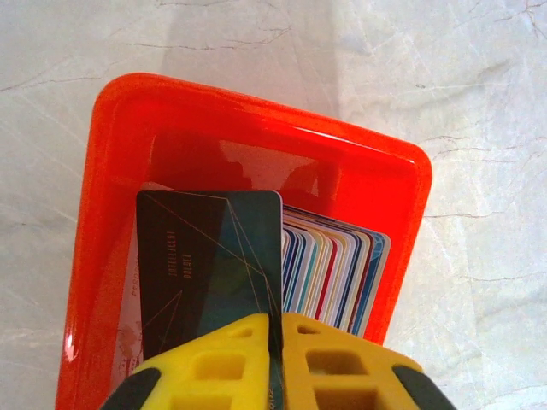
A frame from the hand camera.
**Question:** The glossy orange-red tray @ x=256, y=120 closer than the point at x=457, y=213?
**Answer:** Yes

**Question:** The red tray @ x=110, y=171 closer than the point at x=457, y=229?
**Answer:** Yes

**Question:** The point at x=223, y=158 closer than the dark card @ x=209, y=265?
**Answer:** No

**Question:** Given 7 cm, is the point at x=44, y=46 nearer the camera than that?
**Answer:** No

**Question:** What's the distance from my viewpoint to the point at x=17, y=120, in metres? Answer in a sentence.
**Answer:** The z-distance from the camera to the point at x=17, y=120 is 0.106 m.

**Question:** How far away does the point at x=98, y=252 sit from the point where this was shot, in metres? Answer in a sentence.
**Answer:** The camera sees the point at x=98, y=252 at a depth of 0.085 m.

